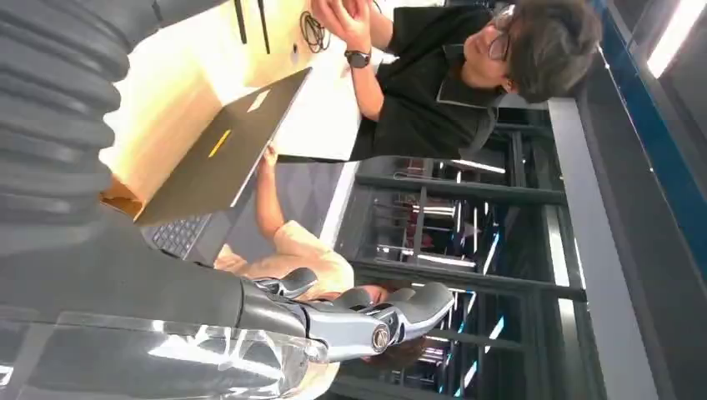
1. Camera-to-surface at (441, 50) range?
about 1016 millimeters
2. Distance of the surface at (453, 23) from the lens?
about 1031 millimeters
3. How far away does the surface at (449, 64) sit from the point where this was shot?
about 1003 millimeters
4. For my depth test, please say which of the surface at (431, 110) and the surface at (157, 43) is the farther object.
the surface at (431, 110)
